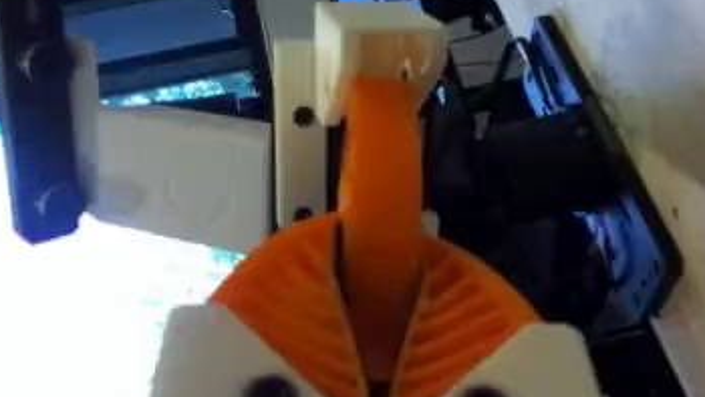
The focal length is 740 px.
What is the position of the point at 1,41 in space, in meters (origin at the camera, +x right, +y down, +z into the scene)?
(-0.146, -0.066, 0.309)

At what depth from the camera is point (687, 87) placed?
1.116ft

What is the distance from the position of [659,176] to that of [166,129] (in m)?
0.252

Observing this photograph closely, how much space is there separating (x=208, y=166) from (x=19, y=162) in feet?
0.266

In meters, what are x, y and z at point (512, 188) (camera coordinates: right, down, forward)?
(0.095, -0.006, 0.437)

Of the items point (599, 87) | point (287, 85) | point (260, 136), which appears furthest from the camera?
point (599, 87)

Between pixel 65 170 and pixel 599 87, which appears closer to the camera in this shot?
pixel 65 170

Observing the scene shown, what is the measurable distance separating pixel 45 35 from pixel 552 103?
0.315 meters

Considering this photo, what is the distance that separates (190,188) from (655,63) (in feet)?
0.774

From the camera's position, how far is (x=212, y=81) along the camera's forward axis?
166.10 inches

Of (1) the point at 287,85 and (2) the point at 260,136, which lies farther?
(2) the point at 260,136

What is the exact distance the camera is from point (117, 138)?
0.338 m

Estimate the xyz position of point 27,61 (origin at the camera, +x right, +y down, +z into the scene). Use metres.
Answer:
(-0.138, -0.058, 0.314)

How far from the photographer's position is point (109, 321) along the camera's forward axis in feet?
10.021

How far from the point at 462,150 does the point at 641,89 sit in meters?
0.104

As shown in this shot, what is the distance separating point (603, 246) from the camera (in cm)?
46.0

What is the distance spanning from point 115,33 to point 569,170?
4272mm

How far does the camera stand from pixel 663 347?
42.6cm

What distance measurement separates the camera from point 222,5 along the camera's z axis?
434.5cm

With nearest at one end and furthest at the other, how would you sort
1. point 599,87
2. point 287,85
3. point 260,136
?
point 287,85 < point 260,136 < point 599,87

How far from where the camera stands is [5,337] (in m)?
2.996

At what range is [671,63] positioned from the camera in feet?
1.149
